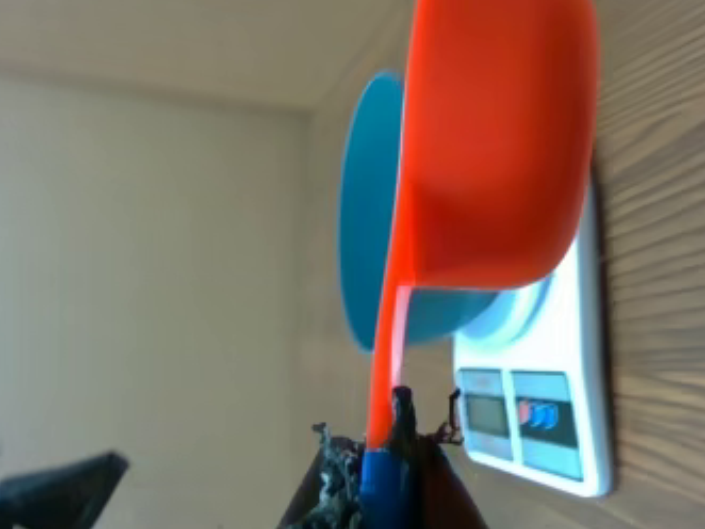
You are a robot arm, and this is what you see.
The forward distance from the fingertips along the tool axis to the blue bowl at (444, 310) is 222 mm.
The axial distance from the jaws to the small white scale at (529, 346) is 252 mm.
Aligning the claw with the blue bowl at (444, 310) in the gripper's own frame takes 19 mm to the right and 110 mm down.
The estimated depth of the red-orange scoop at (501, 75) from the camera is 103 mm.
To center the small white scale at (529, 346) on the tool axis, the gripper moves 69 mm to the right and 152 mm down.
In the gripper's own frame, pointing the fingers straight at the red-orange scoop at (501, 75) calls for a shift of 15 mm to the right and 48 mm up.
